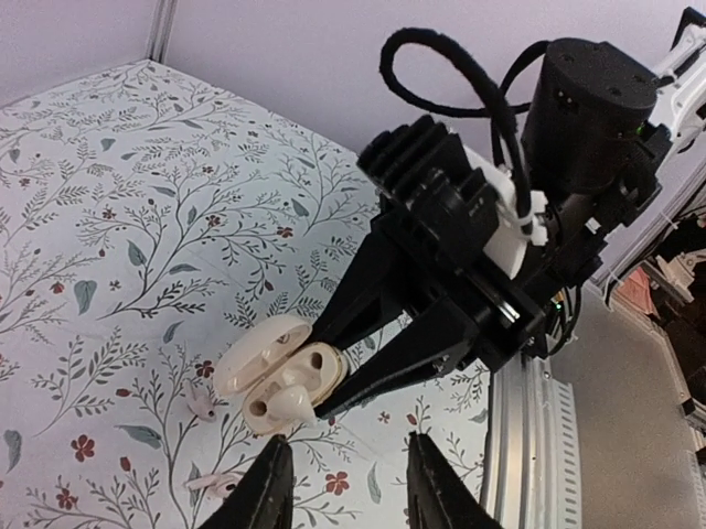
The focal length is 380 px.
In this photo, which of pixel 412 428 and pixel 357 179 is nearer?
pixel 412 428

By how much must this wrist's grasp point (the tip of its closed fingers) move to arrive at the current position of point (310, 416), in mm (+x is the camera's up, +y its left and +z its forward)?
(-14, 17, 55)

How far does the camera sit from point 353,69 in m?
0.57

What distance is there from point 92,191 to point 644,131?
48.8cm

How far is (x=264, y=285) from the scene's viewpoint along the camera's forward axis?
0.33 meters

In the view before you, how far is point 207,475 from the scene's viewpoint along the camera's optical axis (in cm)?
19.6

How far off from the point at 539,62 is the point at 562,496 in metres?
0.57

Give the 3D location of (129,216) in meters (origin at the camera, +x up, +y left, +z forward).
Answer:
(0.041, 0.209, 0.315)

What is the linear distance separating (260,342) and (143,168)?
0.32 meters

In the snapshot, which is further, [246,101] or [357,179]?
[246,101]

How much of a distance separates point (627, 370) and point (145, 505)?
0.65 m

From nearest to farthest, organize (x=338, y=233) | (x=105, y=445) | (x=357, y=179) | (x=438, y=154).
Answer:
(x=438, y=154) → (x=105, y=445) → (x=338, y=233) → (x=357, y=179)

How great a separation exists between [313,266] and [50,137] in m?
0.36

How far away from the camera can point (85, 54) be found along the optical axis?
1.503 feet

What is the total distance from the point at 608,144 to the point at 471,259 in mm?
91

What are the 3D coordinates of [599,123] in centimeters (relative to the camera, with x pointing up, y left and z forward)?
(5.8, -10.7, 13.0)

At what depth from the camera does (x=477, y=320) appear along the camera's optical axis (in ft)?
0.48

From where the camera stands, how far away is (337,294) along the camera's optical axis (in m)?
0.17

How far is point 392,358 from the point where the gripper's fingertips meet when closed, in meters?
0.06

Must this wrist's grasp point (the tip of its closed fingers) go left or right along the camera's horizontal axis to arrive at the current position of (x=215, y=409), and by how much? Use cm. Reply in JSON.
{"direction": "left", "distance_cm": 9.1}

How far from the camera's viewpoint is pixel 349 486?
0.746ft

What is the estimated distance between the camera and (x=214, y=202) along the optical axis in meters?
0.38

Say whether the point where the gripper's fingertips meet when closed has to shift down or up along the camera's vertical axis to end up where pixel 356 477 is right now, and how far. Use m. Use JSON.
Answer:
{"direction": "down", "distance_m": 0.102}

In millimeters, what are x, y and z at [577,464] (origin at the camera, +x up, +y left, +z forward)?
(-217, -241, 307)

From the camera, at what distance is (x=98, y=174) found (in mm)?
332

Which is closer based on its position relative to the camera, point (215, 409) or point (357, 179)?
point (215, 409)

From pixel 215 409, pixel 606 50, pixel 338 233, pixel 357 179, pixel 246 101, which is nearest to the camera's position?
pixel 606 50
